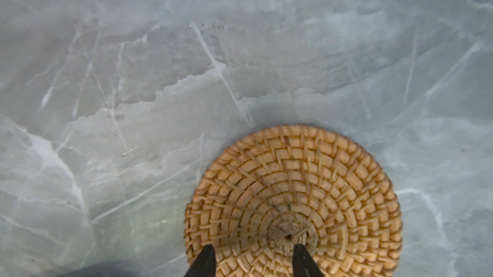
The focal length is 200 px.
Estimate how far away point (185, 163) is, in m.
0.10
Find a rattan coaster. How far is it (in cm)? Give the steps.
Location: (315, 184)
Endpoints: (184, 238), (400, 209)
Apparent size = √((400 - 184)² + (238 - 209)²) = 218 px
Real size ≈ 10.8 cm
Depth = focal length × real size / apparent size = 200 × 10.8 / 218 = 9.9 cm
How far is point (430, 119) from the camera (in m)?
0.10
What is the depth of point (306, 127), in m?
0.10
